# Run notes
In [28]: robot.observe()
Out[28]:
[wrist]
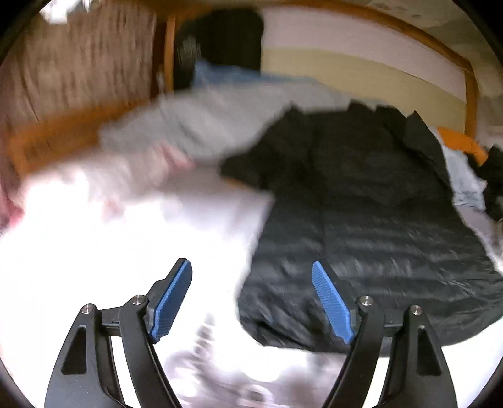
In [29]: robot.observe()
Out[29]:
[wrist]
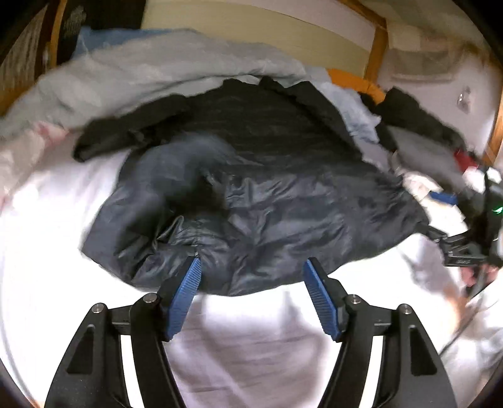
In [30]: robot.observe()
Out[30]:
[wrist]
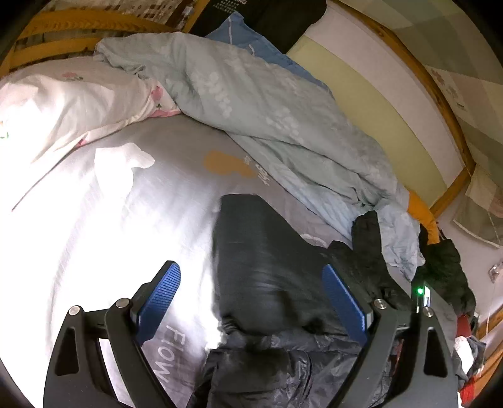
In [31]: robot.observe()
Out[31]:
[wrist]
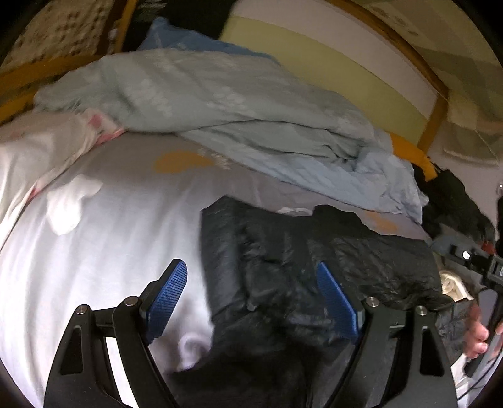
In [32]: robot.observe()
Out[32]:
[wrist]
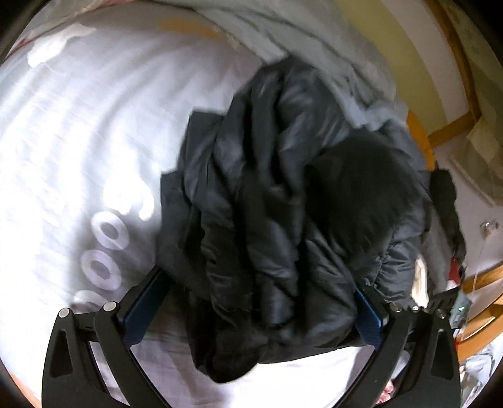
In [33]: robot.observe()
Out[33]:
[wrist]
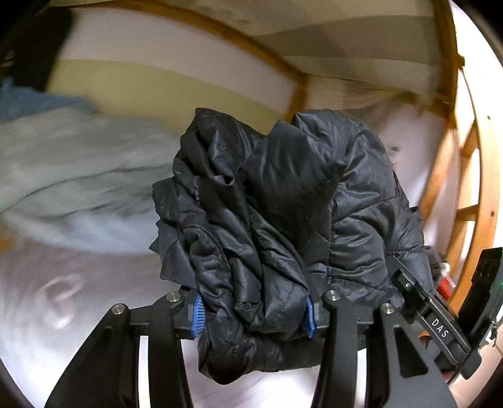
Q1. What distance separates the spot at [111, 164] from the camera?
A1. 48.9 cm

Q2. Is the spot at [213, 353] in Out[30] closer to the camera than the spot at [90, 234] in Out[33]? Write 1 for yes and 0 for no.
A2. 1

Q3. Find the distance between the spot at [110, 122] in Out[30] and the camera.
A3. 28.5 cm

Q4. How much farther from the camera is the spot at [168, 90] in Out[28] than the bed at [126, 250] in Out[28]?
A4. 71.5 cm

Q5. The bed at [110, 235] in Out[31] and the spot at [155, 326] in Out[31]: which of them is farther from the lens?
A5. the bed at [110, 235] in Out[31]

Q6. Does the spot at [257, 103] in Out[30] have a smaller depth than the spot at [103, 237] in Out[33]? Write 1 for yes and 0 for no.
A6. 0

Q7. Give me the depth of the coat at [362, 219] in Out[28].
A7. 29.5 cm

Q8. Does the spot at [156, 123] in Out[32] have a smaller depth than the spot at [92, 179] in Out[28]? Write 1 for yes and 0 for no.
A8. 1

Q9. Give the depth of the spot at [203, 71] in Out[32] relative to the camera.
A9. 20.6 cm

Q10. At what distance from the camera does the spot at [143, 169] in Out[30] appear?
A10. 28.6 cm

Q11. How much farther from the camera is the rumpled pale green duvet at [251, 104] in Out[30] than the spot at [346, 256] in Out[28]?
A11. 27.4 cm

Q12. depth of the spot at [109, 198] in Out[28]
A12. 32.9 cm

